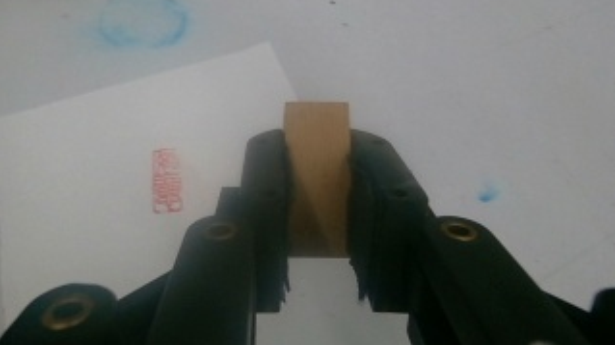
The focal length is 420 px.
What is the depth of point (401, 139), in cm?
22.2
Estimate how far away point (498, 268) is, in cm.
6.3
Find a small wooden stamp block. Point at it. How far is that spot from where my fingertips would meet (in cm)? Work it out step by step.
Where the fingertips would meet: at (313, 178), depth ~ 11.2 cm
Small wooden stamp block: at (317, 168), depth ~ 10.3 cm
Forward = object depth - fingertip depth = 10.3 - 11.2 = -0.9 cm
Right of the fingertips ~ 0.0 cm
Down from the fingertips ~ -0.3 cm
Total distance = sqrt(forward**2 + right**2 + down**2) = sqrt((-0.9)**2 + 0.0**2 + (-0.3)**2) = 0.9 cm
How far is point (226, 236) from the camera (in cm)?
7.2
